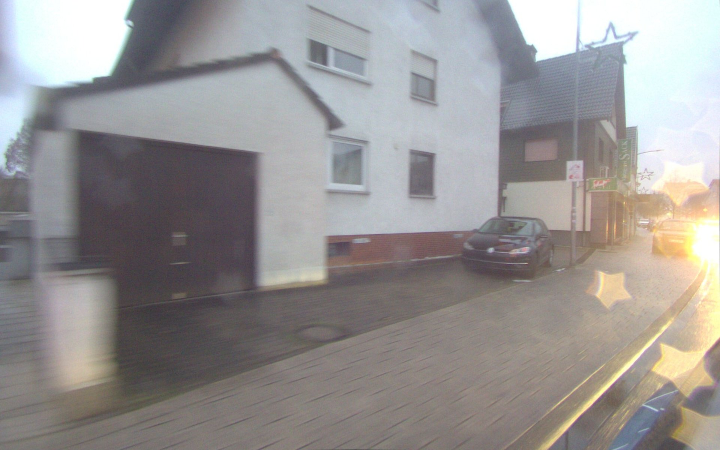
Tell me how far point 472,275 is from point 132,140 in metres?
7.37

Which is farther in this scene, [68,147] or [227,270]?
[227,270]

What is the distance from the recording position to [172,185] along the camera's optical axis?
5.49 metres

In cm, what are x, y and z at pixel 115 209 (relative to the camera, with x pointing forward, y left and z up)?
(504, 324, 15)

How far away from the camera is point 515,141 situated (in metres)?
21.3

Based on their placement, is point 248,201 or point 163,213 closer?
point 163,213

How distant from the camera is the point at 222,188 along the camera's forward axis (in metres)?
6.02

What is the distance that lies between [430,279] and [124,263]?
5743 mm

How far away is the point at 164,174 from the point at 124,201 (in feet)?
2.04

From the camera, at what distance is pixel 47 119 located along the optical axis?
4.41 metres

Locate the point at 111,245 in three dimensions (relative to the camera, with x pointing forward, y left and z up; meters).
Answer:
(5.03, 3.29, -0.32)

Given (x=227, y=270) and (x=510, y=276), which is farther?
(x=510, y=276)

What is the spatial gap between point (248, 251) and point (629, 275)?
9717 millimetres

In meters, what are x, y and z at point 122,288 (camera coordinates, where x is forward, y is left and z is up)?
(5.06, 3.17, -0.89)

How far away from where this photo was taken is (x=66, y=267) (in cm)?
255

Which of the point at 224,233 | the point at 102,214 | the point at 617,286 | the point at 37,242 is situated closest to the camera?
the point at 37,242

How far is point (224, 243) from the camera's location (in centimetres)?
609

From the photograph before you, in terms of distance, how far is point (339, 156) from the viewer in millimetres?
9709

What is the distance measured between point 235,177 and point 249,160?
384mm

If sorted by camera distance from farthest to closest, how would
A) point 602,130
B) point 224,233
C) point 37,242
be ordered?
point 602,130 > point 224,233 > point 37,242

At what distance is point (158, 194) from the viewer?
539 centimetres

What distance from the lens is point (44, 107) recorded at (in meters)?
4.36

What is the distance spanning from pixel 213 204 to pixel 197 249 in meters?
0.72
